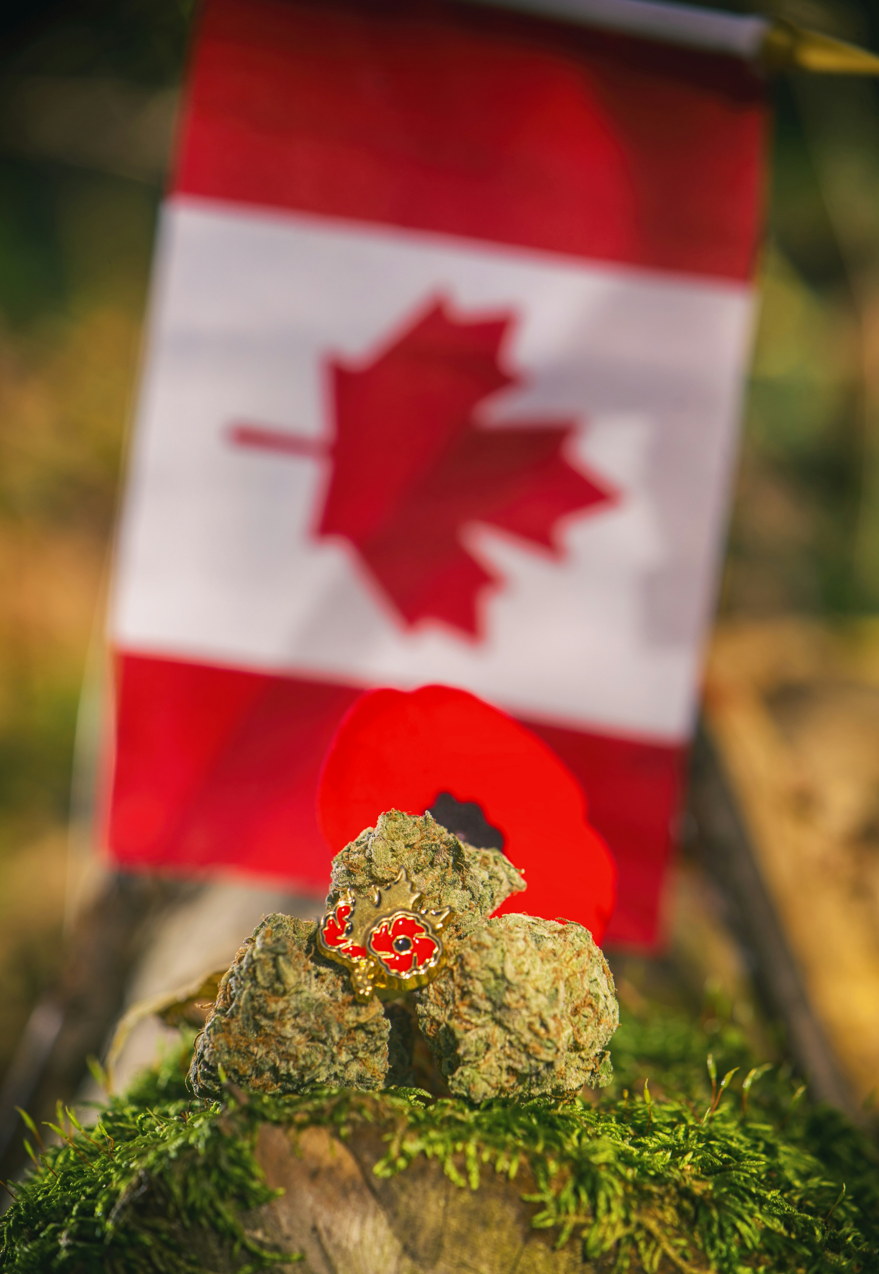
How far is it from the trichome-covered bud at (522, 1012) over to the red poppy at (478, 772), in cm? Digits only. 3.9
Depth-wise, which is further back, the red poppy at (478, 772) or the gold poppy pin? red poppy
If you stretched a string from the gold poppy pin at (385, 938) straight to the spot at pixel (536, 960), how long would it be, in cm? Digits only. 2.0
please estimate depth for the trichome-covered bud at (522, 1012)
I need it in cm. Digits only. 14.2
